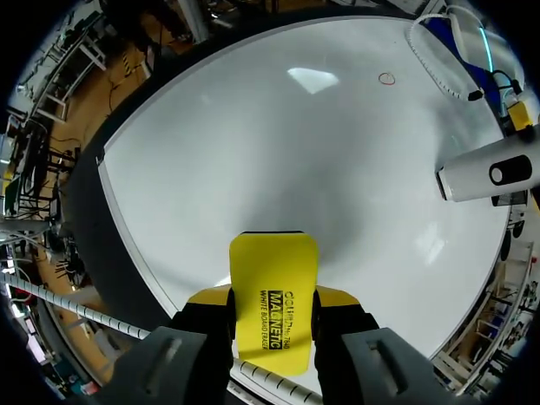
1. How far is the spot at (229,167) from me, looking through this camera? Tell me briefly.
6.3 in.
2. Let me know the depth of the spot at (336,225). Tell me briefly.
6.0 in or so.
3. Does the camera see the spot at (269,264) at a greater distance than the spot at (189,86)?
no
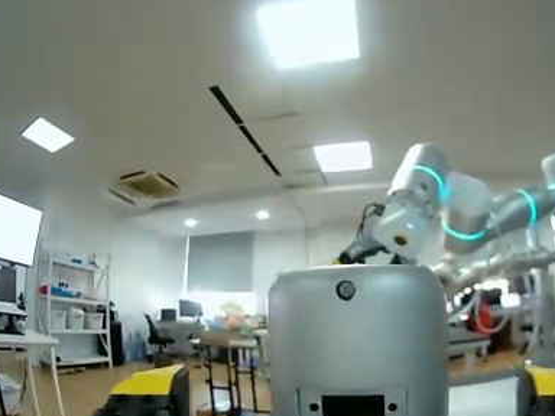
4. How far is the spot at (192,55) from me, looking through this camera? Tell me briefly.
80.6 in.
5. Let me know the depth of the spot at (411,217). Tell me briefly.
19.1 in or so.
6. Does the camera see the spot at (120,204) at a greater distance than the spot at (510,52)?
yes
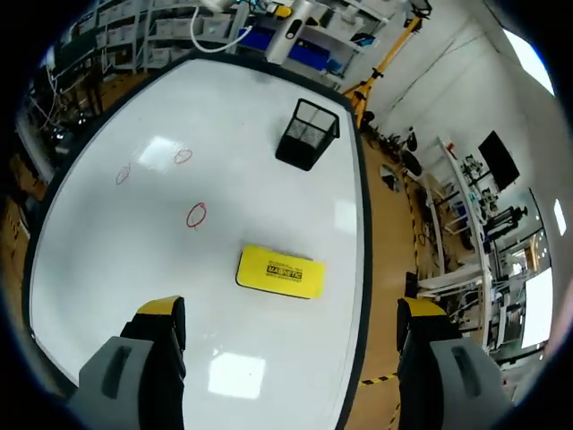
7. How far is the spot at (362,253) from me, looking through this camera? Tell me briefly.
12.3 in.
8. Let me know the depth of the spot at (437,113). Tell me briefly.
67.7 in or so.
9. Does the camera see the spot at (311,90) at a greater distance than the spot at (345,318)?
yes
